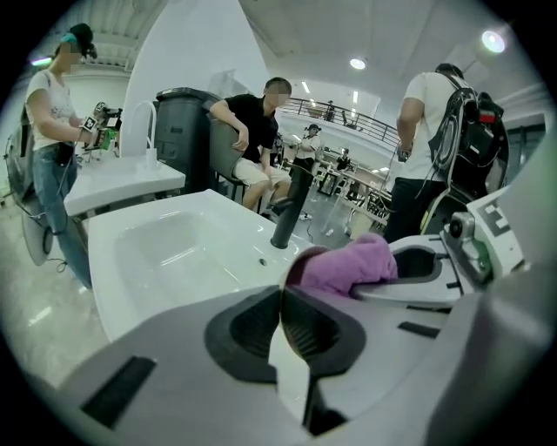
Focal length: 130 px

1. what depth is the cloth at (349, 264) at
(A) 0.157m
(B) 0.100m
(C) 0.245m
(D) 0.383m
B
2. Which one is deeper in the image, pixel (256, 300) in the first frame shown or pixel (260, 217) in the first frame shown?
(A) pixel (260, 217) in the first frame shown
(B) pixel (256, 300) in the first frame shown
A
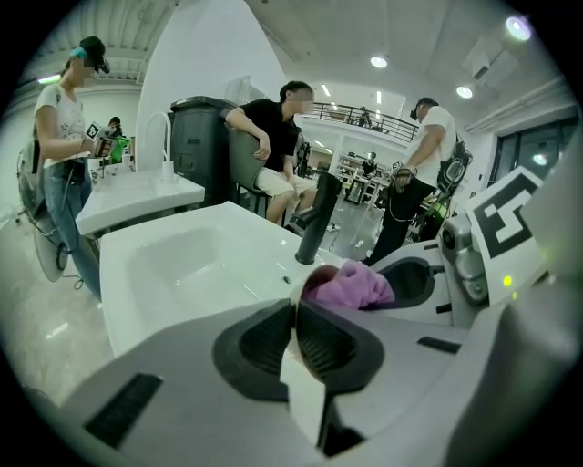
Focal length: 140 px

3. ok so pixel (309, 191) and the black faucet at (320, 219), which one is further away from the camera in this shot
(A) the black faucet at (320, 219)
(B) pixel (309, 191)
B
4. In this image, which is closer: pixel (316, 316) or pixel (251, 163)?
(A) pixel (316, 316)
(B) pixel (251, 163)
A
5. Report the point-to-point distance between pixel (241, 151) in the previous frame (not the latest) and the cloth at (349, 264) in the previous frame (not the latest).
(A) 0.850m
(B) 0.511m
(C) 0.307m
A
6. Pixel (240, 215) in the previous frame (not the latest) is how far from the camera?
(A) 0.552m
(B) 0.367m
B
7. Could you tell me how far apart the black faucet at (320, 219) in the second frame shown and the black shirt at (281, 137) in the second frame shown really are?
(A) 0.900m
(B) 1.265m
A
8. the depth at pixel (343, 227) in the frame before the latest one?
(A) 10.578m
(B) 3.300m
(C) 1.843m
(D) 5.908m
C
